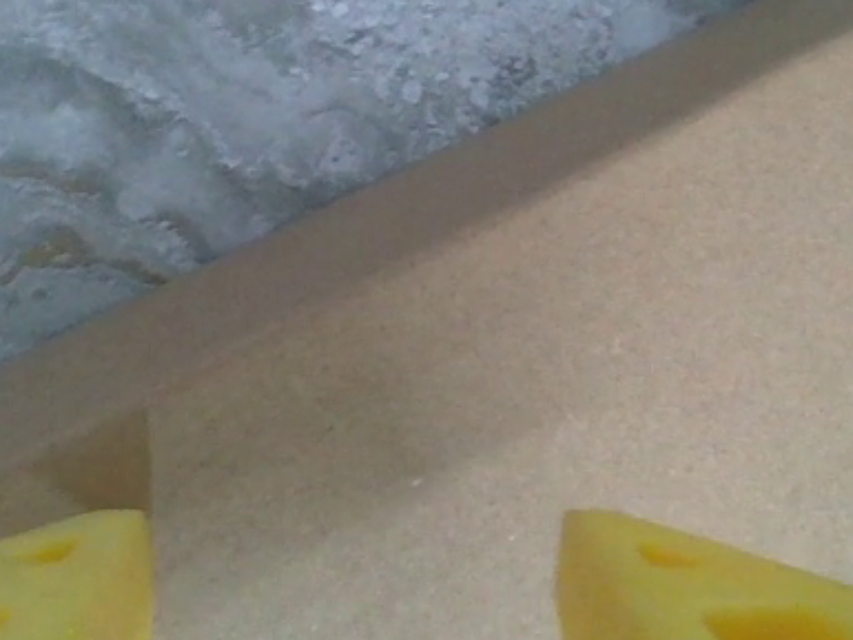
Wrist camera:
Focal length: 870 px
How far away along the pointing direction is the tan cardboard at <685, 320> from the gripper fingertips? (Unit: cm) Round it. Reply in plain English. 3cm.
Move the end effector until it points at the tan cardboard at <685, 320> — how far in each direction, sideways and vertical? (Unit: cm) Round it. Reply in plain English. The move is 4cm right and 1cm up.
